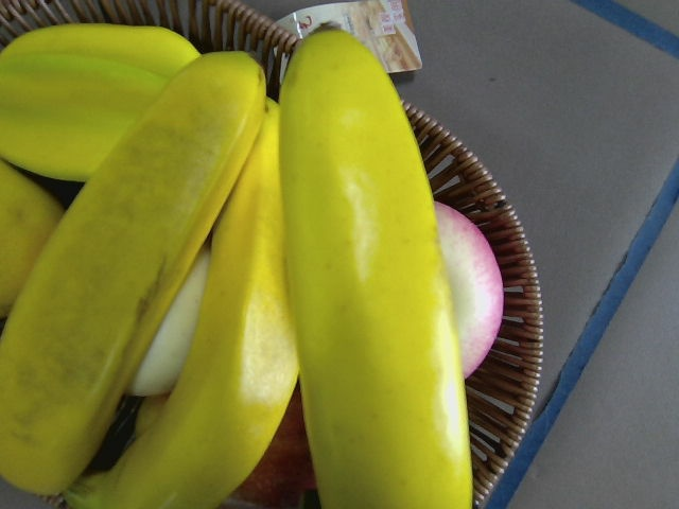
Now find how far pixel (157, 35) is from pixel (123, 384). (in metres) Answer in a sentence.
It comes to 0.139 m.
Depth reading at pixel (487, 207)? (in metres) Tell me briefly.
Roughly 0.216 m from the viewpoint.
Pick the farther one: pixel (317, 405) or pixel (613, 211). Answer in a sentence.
Pixel (613, 211) is the farther one.
